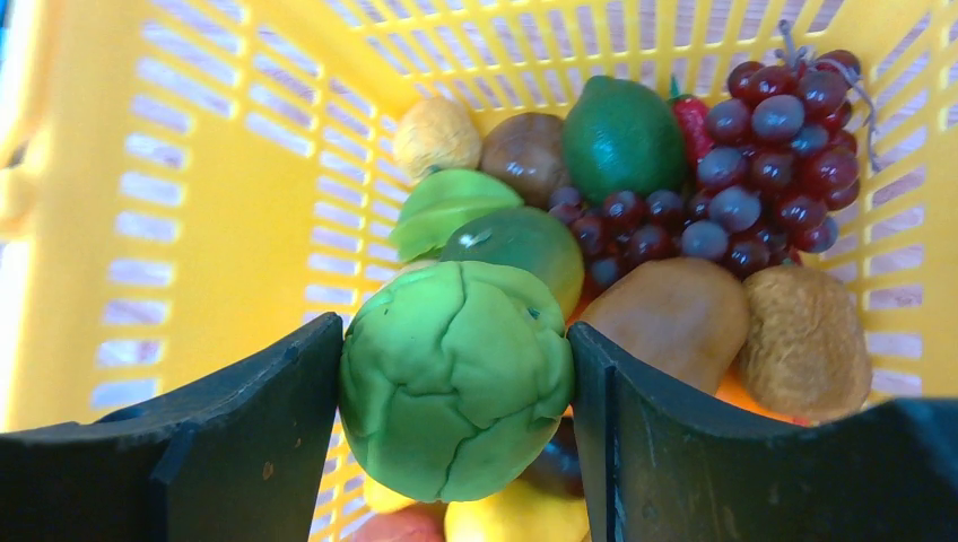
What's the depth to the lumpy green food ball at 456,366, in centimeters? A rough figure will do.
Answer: Somewhere near 11 centimeters.
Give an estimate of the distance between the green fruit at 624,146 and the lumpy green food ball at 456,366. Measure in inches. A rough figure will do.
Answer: About 7 inches, straight-line.
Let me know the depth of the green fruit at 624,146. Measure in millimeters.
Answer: Roughly 253 millimeters.
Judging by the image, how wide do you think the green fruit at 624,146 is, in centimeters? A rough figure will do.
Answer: Close to 6 centimeters.
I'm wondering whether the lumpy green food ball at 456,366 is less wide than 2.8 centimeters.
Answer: No
